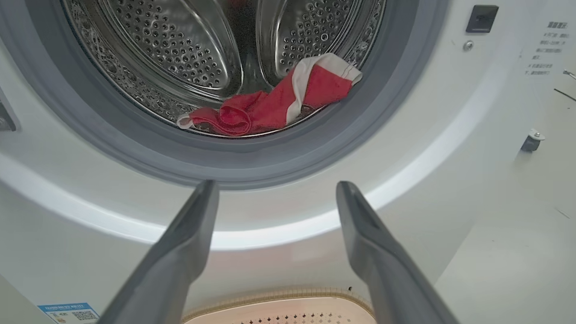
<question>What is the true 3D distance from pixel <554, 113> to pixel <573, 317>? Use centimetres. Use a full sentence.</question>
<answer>The distance from pixel <554, 113> to pixel <573, 317> is 92.0 centimetres.</answer>
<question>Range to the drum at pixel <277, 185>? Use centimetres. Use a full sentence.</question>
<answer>From the viewpoint of this photo, the drum at pixel <277, 185> is 30.4 centimetres away.</answer>
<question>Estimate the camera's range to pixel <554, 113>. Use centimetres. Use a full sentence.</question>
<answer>In camera coordinates, pixel <554, 113> has a depth of 109.9 centimetres.</answer>
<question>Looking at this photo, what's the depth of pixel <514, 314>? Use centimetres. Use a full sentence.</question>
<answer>The range from the camera to pixel <514, 314> is 49.9 centimetres.</answer>
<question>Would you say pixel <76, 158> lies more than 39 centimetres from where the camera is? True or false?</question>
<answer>false</answer>
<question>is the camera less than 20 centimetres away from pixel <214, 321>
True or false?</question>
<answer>false</answer>
